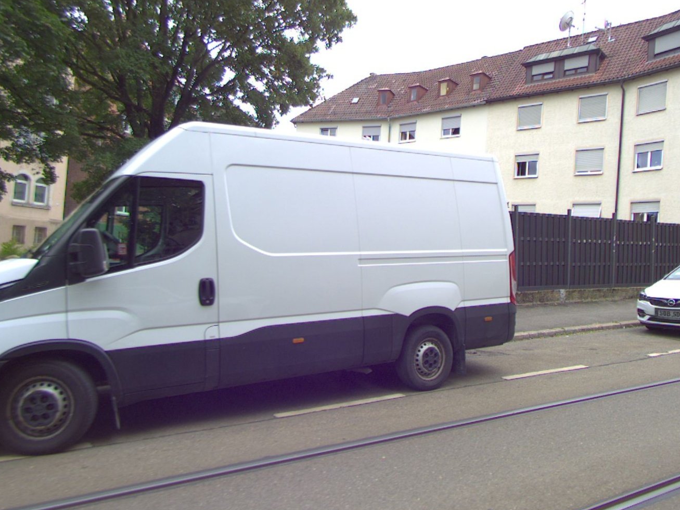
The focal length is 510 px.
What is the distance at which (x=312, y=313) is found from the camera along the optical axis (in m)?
4.79

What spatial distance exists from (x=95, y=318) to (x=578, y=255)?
40.6 ft

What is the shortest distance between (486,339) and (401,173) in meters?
2.12

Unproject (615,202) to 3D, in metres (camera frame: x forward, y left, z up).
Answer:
(26.28, -14.29, 2.63)

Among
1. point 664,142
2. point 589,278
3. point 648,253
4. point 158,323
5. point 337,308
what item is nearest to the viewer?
point 158,323

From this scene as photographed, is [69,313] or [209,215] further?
[209,215]

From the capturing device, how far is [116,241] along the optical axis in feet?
13.0

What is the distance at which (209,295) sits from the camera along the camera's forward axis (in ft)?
14.1

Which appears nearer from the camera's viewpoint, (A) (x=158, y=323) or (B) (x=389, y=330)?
(A) (x=158, y=323)

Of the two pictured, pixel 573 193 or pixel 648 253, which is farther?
pixel 573 193

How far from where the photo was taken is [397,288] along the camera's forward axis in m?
5.28

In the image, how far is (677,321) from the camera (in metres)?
8.95

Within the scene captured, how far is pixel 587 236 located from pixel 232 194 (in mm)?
11618

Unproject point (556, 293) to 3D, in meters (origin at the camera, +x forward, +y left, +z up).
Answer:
(12.88, -5.48, -0.94)

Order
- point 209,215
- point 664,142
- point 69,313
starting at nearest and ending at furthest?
point 69,313
point 209,215
point 664,142

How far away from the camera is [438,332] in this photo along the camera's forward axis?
5561 mm

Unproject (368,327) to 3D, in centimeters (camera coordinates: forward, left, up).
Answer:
(510, -28, -69)

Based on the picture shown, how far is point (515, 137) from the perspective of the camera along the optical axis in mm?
30123

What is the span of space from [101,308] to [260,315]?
1286 mm

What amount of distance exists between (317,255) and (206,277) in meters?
1.07

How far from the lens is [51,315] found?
3.72 metres

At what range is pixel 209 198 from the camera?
4.37 metres

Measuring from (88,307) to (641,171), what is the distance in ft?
90.4
